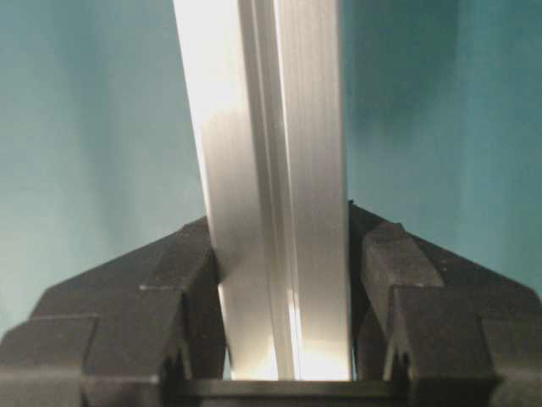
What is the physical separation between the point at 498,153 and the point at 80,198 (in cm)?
20.9

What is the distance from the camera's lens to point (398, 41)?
0.246 metres

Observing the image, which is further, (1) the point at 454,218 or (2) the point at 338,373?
(1) the point at 454,218

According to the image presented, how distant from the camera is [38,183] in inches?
11.07

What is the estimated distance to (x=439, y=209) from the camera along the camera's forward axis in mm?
276

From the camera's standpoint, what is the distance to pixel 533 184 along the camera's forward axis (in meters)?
0.263

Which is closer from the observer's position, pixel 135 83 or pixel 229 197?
pixel 229 197

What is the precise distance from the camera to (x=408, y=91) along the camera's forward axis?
254mm

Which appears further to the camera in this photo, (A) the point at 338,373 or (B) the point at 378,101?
(B) the point at 378,101

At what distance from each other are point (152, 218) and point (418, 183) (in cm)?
13.8

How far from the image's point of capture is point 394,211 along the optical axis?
0.913ft

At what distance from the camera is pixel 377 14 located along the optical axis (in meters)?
0.241

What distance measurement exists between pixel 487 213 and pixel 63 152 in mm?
213

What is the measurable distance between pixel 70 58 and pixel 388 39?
0.147 metres

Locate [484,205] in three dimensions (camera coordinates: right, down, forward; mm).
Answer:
(107, -3, 272)

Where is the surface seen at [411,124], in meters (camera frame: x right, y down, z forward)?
(0.068, -0.041, 0.261)

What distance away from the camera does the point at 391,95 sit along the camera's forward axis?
0.255 m

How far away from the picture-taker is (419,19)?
0.789 feet

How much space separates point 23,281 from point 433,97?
0.235 metres

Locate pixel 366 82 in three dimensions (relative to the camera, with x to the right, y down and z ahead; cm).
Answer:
(4.5, -5.9, 25.3)

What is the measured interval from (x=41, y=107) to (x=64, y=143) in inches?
0.80
